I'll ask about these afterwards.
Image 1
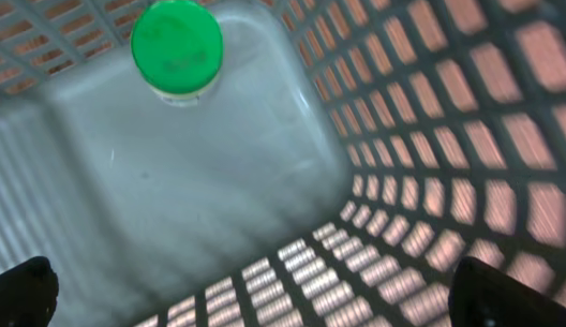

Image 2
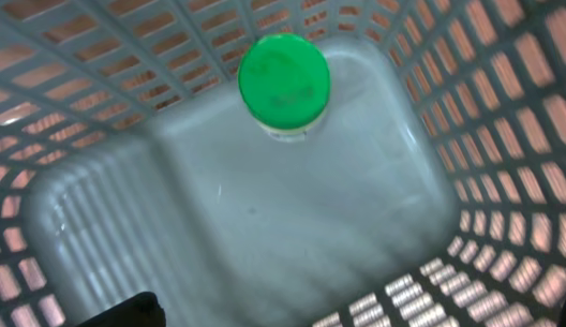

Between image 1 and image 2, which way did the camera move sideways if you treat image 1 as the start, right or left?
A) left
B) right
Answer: A
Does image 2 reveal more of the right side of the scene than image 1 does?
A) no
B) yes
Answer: A
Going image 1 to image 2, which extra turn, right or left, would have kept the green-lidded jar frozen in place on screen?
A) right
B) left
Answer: A
